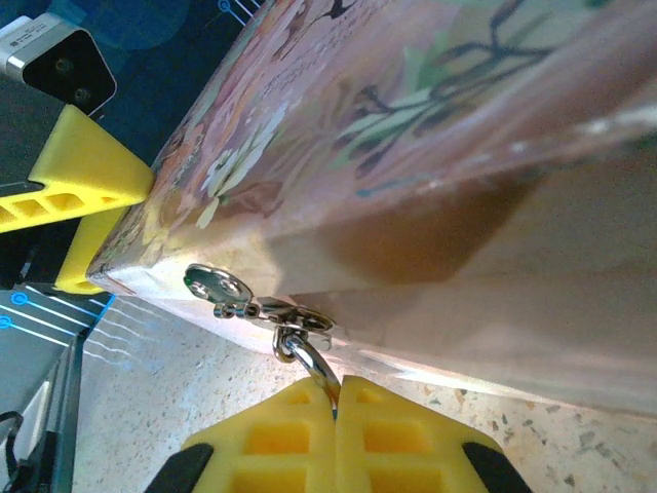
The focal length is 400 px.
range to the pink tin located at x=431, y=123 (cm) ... 4
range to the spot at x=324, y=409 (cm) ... 7
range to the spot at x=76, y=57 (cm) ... 20
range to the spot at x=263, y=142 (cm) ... 8
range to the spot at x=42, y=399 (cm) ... 51
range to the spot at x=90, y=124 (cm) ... 15
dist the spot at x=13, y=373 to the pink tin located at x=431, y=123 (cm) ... 71
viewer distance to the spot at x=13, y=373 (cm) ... 56
